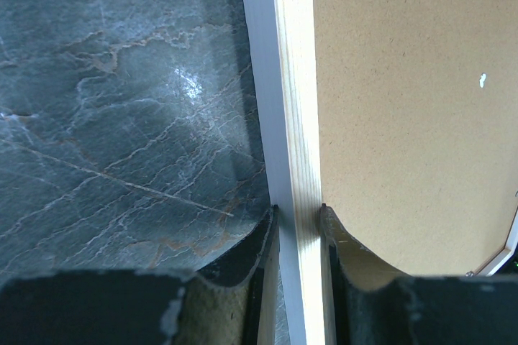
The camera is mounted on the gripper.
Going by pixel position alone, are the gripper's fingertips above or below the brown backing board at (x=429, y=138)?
below

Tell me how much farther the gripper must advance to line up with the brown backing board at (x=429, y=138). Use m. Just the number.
0.067

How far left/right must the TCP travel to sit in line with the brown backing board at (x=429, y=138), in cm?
8.5 to the right

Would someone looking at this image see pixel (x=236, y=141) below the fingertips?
no

